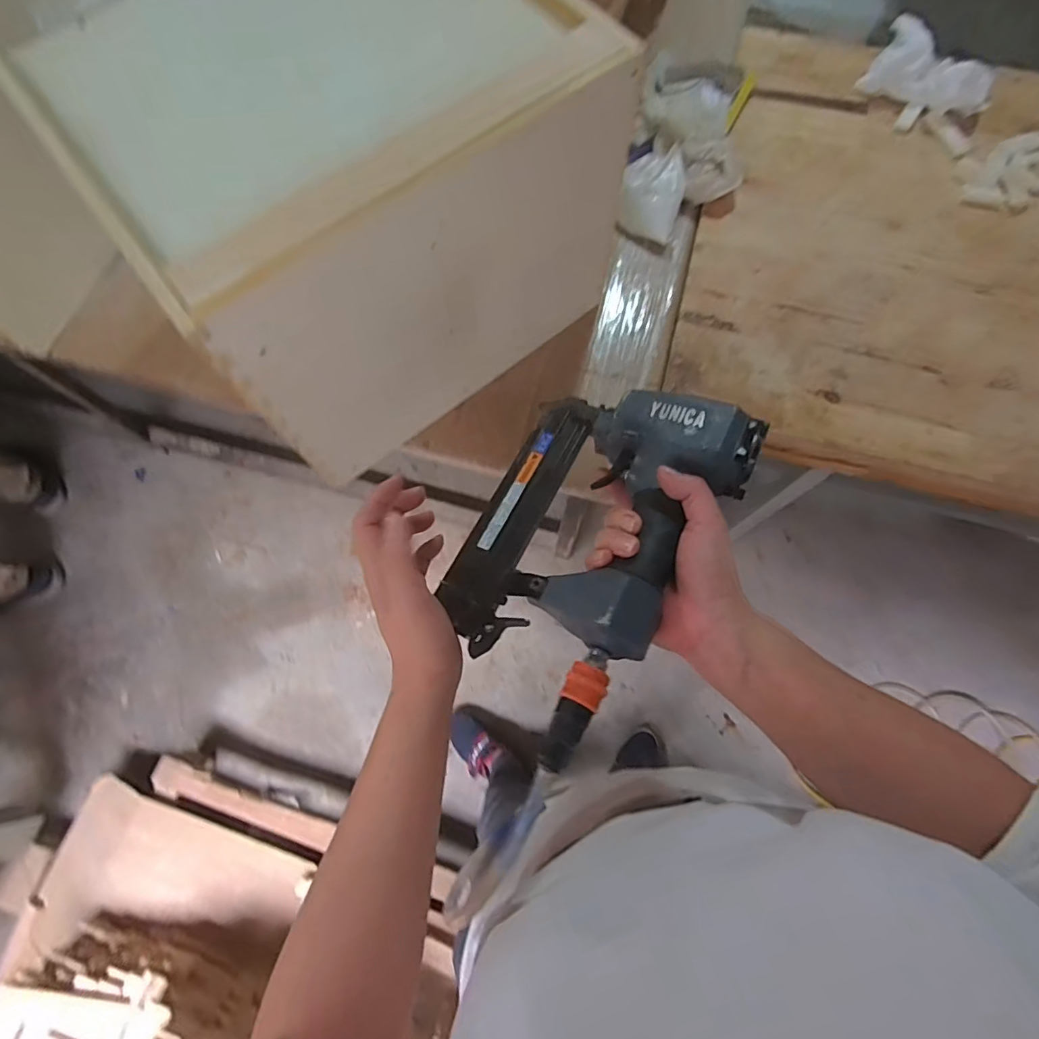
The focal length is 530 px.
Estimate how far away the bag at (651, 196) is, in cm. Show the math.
Edges: (675, 145), (655, 244)
True size ≈ 13.0 cm
Size in the image = √((675 − 655)² + (244 − 145)²) = 101 px
Distance = focal length × true size ÷ size in the image = 530 × 13.0 ÷ 101 = 68.2 cm
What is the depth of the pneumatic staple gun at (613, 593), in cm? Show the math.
Edges: (751, 417), (542, 762)
True size ≈ 29.0 cm
Size in the image = √((751 − 542)² + (762 − 417)²) = 403 px
Distance = focal length × true size ÷ size in the image = 530 × 29.0 ÷ 403 = 38.1 cm
